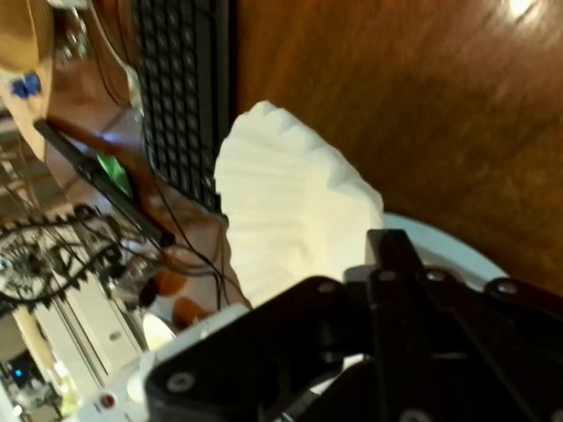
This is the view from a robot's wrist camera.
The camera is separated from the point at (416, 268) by 133 mm.
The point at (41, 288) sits 598 mm from the camera.
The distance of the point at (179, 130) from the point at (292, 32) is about 176 mm.
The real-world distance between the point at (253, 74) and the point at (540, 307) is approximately 290 mm.
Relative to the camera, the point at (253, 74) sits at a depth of 348 mm.
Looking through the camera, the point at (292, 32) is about 298 mm away.
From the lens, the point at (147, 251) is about 683 mm away.
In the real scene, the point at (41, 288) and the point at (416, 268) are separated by 596 mm, point to point.
